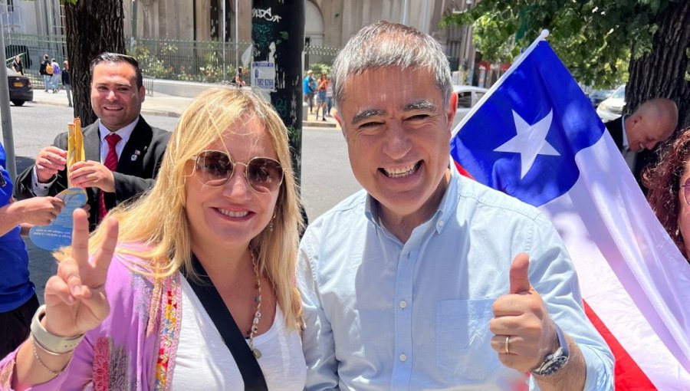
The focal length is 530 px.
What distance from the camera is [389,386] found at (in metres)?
1.72

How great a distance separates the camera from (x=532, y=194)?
2850 mm

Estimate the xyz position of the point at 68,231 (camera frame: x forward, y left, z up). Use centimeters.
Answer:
(237, 124, -16)

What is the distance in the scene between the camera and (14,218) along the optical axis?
8.02ft

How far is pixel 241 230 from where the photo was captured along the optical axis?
6.00 ft

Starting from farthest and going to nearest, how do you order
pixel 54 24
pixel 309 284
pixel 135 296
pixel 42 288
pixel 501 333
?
pixel 54 24
pixel 42 288
pixel 309 284
pixel 135 296
pixel 501 333

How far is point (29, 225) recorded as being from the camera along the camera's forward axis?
2648 mm

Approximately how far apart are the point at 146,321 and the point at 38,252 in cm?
501

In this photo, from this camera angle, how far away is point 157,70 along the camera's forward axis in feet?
79.6

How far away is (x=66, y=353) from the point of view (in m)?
1.42

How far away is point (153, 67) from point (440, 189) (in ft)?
81.7

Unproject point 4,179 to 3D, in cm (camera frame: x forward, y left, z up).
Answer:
(258, 167, 8)

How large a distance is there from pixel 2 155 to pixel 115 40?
2718mm

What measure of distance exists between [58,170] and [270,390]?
1.86 meters

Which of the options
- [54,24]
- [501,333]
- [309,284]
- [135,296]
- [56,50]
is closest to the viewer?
[501,333]

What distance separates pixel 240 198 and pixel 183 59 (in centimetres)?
2431

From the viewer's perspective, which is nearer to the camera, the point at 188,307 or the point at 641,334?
the point at 188,307

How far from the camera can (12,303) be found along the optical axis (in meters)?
2.65

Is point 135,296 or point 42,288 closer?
point 135,296

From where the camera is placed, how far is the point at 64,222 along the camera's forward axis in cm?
239

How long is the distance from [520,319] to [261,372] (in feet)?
2.95

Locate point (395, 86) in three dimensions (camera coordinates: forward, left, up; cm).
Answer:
(170, -16, 35)
